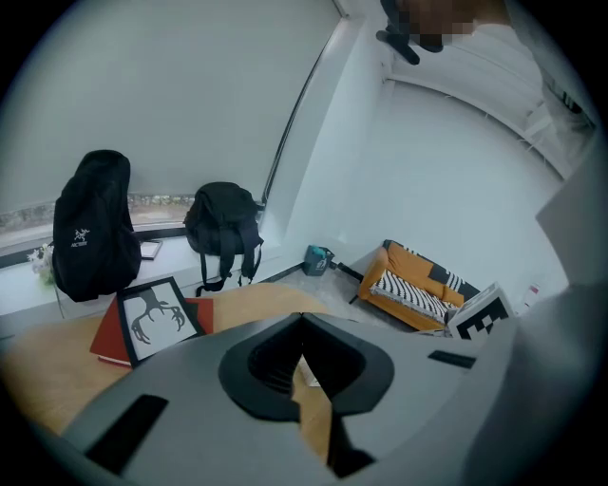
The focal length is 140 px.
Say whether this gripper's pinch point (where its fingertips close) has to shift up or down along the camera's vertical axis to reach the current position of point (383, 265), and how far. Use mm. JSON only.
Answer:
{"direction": "down", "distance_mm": 106}

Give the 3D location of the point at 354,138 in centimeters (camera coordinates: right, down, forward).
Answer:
(51.1, -102.1, 113.6)

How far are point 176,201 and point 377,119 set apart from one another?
86.03 inches

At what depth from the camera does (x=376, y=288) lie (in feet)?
3.36

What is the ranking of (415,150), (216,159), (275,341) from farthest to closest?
(415,150) → (216,159) → (275,341)

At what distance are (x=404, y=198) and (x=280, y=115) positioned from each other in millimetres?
1452

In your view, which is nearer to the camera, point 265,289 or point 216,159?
point 265,289

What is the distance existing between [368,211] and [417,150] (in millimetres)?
937

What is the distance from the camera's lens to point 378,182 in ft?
4.81

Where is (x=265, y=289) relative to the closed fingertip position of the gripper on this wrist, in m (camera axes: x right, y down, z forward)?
(-0.128, 0.096, 0.357)

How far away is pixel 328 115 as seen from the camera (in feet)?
2.34

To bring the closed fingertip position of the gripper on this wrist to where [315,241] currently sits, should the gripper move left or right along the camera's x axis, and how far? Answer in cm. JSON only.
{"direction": "right", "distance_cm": 15.2}

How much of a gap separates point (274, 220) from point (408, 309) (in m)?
1.26

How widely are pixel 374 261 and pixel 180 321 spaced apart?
1233 mm

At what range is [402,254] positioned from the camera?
130.5cm

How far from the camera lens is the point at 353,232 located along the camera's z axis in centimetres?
169.8

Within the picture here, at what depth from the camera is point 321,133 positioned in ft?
2.48

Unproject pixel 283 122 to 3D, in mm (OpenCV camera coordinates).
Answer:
(-114, -797, 766)

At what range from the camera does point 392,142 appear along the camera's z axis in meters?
1.30

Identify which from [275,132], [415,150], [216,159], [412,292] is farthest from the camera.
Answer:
[415,150]

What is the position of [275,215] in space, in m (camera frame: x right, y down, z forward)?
(-0.184, -0.206, 0.995)

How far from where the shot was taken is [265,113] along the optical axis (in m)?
0.64

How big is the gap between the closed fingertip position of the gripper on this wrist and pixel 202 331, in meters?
0.25

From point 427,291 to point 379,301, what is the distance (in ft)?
2.02

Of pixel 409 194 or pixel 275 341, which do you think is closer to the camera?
pixel 275 341

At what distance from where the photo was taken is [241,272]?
76.7 cm

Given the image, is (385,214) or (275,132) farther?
(385,214)
